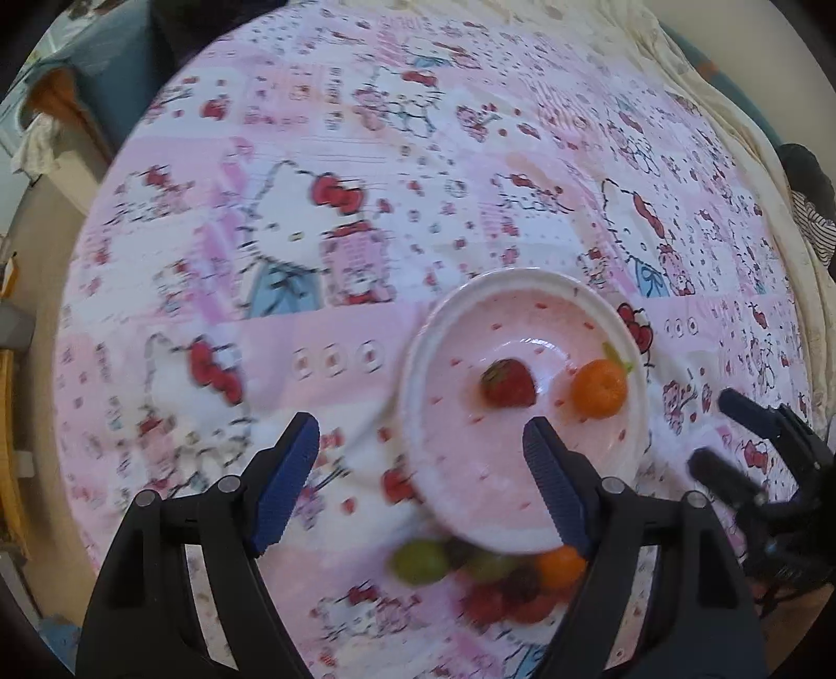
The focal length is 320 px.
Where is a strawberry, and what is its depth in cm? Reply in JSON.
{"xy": [506, 385], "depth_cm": 19.3}
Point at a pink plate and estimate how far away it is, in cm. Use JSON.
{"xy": [538, 317], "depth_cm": 23.4}
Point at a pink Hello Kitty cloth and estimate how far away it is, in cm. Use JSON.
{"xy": [338, 163], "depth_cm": 23.2}
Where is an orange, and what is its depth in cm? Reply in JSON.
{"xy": [599, 385], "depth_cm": 20.1}
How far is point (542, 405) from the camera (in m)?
0.22
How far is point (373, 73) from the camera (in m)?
0.28
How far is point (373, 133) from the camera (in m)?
0.25
